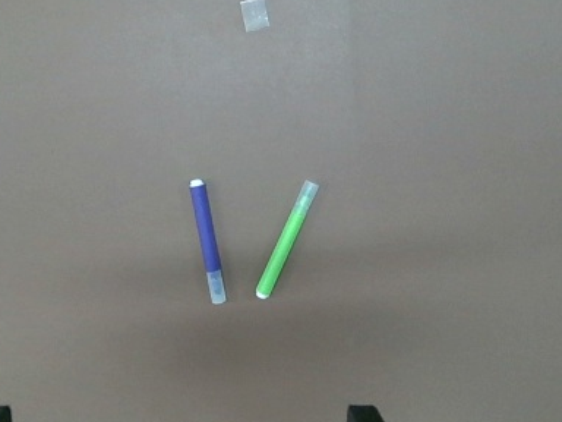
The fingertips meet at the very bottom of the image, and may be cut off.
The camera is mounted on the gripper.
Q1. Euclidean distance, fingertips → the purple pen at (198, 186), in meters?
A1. 0.424

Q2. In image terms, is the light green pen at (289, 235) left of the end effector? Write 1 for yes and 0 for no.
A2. 0

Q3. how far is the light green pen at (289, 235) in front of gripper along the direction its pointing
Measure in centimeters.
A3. 41.6

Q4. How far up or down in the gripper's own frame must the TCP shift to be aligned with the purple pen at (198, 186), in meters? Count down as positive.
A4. -0.043

